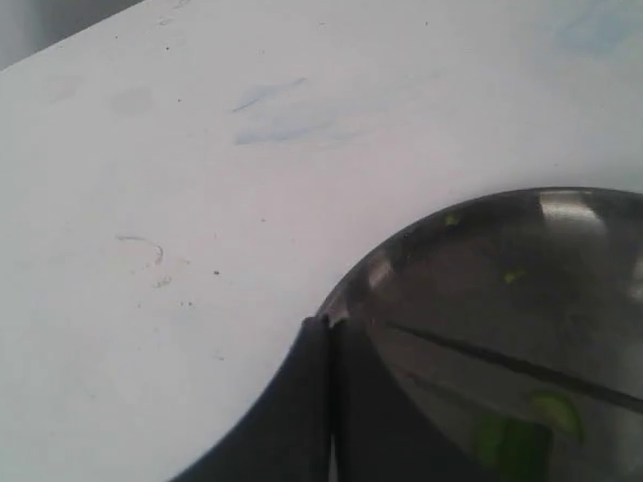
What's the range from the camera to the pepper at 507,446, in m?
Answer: ~0.217 metres
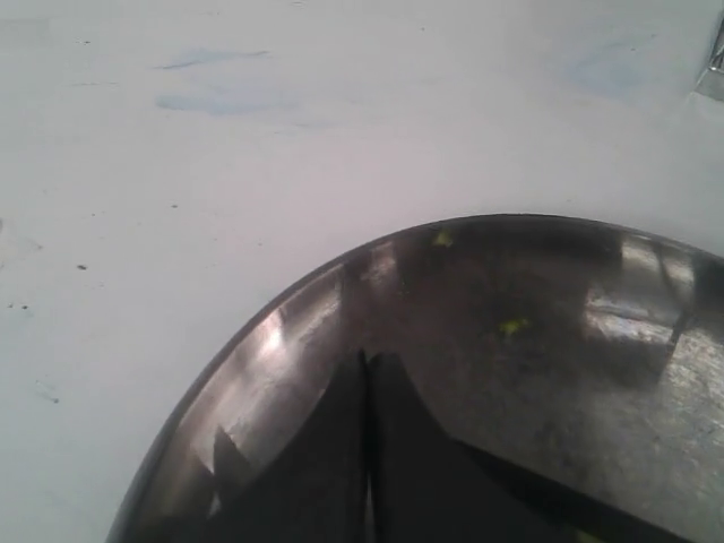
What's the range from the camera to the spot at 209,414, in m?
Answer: ~0.144 metres
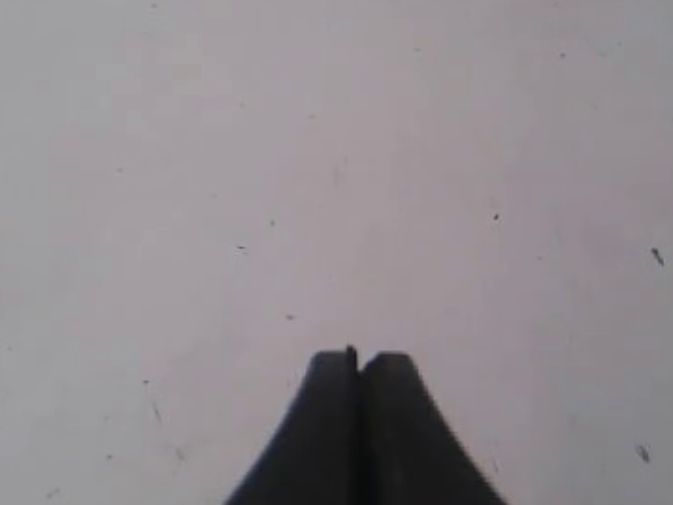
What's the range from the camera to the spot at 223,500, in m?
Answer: ~0.253 metres
